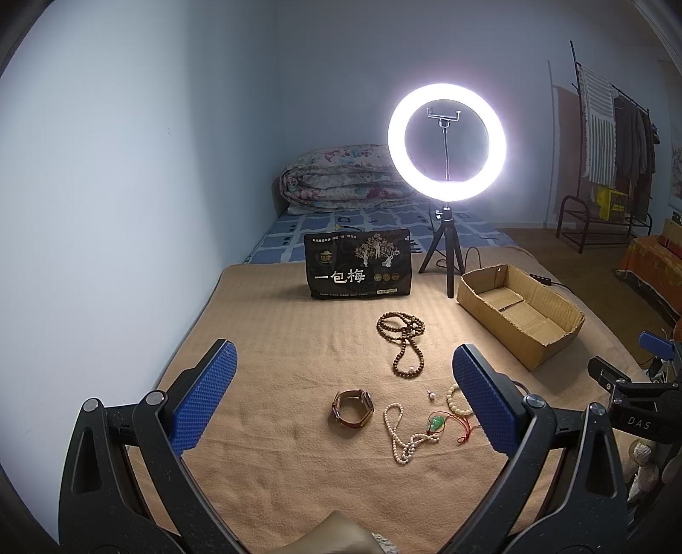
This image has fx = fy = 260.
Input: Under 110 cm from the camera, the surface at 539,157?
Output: No.
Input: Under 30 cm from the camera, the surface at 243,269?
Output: No.
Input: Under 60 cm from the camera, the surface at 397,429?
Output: Yes.
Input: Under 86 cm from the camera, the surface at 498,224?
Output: No.
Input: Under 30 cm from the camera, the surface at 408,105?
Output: No.
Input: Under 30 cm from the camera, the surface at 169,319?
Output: No.
